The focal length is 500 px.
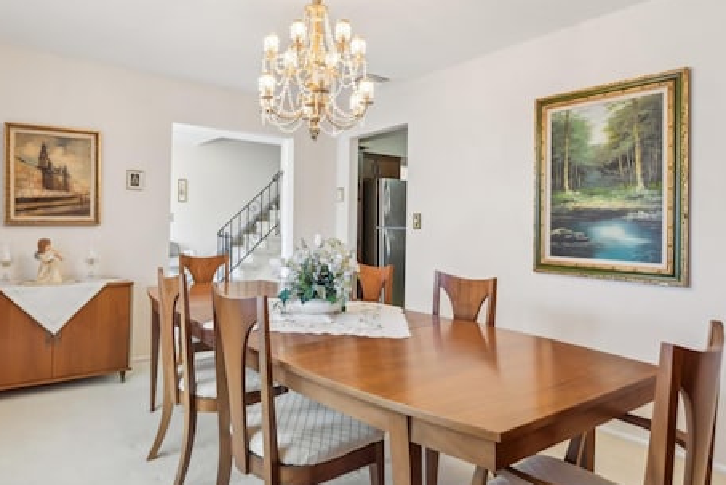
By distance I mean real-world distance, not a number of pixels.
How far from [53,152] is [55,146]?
2.0 inches

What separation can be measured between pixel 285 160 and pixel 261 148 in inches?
136

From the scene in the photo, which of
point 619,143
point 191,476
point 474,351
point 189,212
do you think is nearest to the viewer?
point 474,351

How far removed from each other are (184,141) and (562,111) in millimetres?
6102

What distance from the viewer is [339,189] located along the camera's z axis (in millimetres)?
5184

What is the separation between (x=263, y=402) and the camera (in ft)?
5.27

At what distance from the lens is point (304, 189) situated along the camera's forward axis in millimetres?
5038

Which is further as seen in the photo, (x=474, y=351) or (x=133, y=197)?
(x=133, y=197)

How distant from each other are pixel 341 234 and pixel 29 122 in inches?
115

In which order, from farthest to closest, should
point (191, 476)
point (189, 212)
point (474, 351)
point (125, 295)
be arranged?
1. point (189, 212)
2. point (125, 295)
3. point (191, 476)
4. point (474, 351)

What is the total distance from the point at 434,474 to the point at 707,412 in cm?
122

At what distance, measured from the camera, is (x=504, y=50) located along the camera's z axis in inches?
142

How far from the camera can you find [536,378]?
61.7 inches

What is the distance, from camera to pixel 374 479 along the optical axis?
182 centimetres

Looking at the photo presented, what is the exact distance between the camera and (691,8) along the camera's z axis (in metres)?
2.76

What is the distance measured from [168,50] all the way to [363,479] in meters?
3.09

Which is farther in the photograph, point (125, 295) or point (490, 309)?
point (125, 295)

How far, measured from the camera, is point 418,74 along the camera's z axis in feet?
13.6

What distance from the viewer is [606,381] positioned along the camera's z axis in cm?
155

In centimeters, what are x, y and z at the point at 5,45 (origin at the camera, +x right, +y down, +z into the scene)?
(-257, -142, 335)

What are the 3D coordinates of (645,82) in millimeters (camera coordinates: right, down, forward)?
(1554, -890, 2914)

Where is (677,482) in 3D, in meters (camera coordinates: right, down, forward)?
(1.46, 1.12, 2.51)

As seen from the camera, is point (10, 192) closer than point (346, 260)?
No
